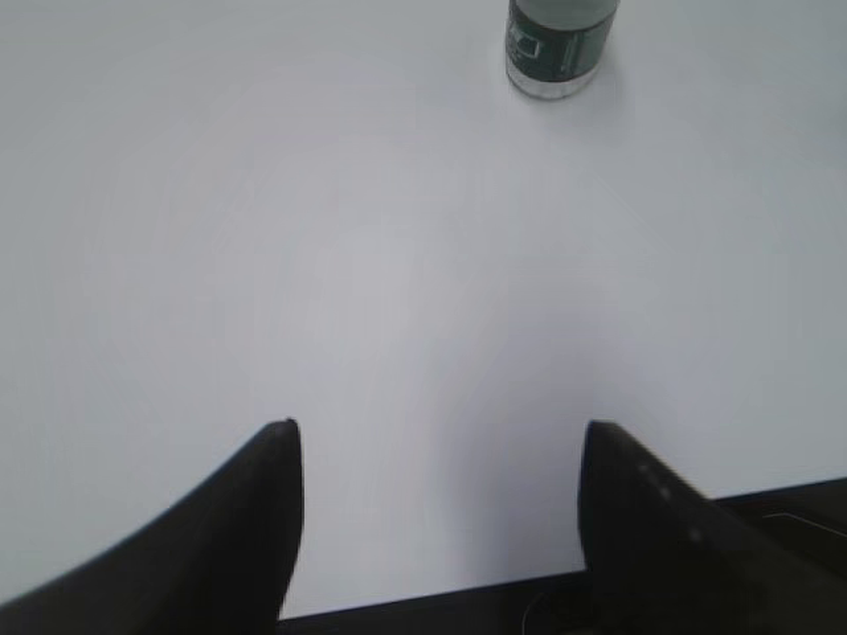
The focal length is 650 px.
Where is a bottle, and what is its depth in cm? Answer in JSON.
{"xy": [553, 36], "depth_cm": 34.2}
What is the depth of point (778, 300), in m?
0.371
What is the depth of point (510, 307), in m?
0.380
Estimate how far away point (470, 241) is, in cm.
39.1
